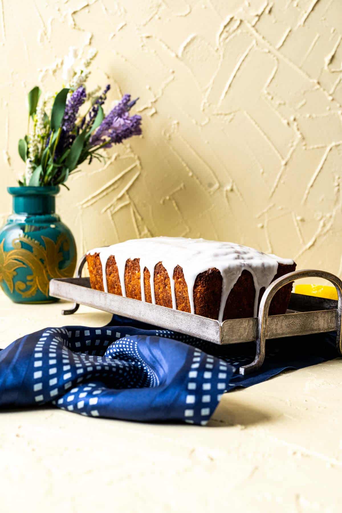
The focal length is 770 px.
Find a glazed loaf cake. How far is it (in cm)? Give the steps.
Position in the image: (191, 275)
Endpoints: (87, 264), (290, 286)
Size in pixels = √((290 - 87)² + (286 - 264)²) = 204 px
Real size ≈ 20.0 cm
Depth = focal length · real size / size in pixels = 770 · 20.0 / 204 = 75.5 cm
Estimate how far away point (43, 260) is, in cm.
99.2
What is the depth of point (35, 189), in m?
0.991
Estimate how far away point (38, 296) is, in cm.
100.3
